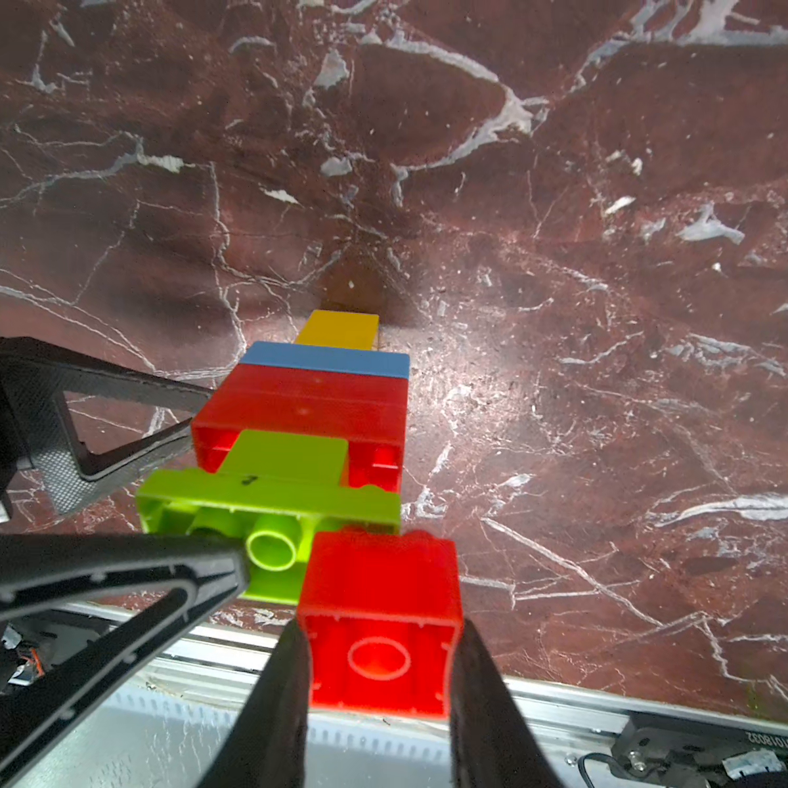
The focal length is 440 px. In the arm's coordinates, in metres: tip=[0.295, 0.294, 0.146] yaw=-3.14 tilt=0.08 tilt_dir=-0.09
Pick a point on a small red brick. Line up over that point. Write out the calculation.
Small red brick: at (380, 588)
Where the gripper would land: (380, 638)
Error right in the image ≈ 0.000 m
Error up in the image ≈ 0.014 m
Image right, in the arm's axes = (cos(yaw), sin(yaw)) = (cos(-3.14), sin(-3.14)) = (-1.000, -0.002)
Image up, in the arm's axes = (-sin(yaw), cos(yaw)) = (0.002, -1.000)
Move = error right × image right + error up × image up = 0.000 × (-1.000, -0.002) + 0.014 × (0.002, -1.000) = (0.000, -0.014) m
New position = tip + move = (0.295, 0.294) + (0.000, -0.014) = (0.295, 0.280) m
Distance to move = √(0.000² + (-0.014)²) = 0.014 m
Lined up before moving (within 0.02 m)? 0.014 < 0.02, so yes
